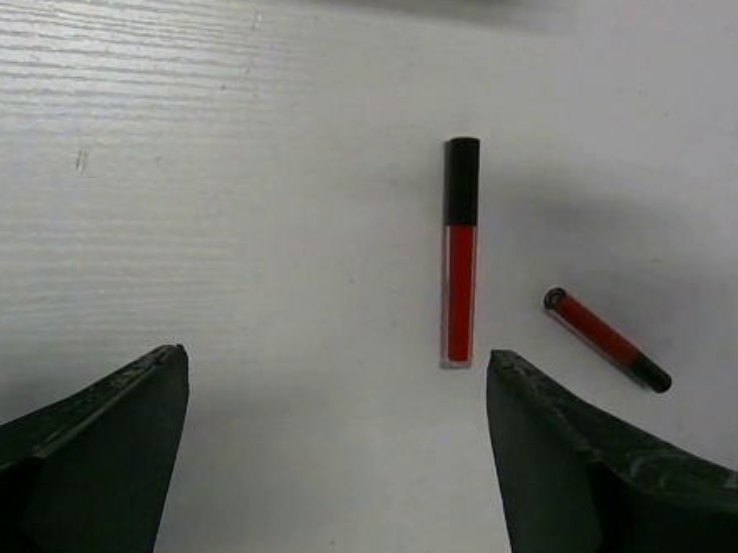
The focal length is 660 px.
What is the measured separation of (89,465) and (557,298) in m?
0.271

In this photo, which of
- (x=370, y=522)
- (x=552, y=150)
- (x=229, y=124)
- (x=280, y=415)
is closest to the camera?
(x=229, y=124)

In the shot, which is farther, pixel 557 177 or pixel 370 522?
pixel 557 177

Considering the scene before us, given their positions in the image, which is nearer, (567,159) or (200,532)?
(200,532)

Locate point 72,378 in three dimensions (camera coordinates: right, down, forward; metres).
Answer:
(-0.106, 0.037, 0.230)

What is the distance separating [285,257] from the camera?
10.37 inches

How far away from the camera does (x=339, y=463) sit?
0.287m

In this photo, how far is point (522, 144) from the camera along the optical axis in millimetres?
315

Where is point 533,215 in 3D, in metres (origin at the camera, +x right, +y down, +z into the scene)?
(0.081, -0.030, 0.324)

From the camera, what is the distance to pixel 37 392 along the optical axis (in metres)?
0.225

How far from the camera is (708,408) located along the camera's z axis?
0.414 metres

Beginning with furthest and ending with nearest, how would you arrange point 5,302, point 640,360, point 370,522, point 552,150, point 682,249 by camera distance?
point 682,249 → point 640,360 → point 552,150 → point 370,522 → point 5,302

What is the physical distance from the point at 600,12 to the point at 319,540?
0.944ft

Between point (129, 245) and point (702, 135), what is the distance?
0.321 meters

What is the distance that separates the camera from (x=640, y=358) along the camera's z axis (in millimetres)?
357

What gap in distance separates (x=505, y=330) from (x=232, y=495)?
15.1 centimetres

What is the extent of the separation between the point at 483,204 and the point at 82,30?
0.596 feet

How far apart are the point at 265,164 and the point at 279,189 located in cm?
1.1

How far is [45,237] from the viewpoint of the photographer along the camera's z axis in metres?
0.220

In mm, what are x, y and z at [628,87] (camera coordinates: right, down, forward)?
(136, -99, 345)

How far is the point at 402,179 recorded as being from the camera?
0.285 metres

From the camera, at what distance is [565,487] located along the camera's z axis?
3.58 inches

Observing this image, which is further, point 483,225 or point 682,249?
point 682,249
